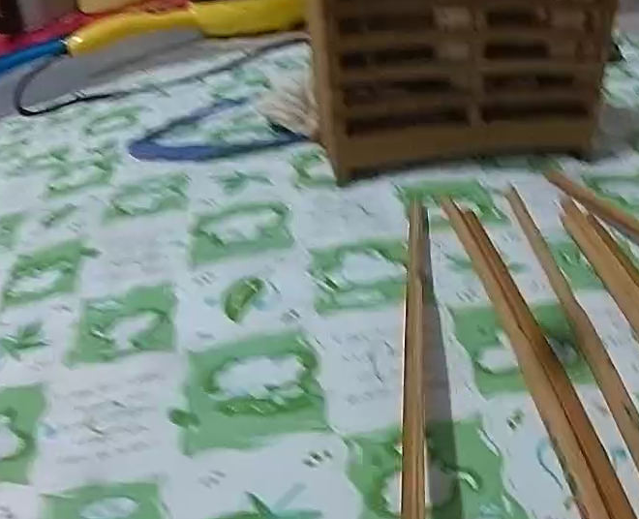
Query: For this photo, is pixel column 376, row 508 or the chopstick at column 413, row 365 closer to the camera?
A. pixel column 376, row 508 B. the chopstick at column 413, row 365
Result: A
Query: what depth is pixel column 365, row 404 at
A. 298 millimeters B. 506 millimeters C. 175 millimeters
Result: C
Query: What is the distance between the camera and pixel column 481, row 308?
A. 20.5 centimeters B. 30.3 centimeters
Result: A
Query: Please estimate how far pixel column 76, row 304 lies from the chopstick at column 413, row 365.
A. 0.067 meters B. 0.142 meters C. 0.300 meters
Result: B
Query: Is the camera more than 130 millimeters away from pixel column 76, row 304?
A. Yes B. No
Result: A
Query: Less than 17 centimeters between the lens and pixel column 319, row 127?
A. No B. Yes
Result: A
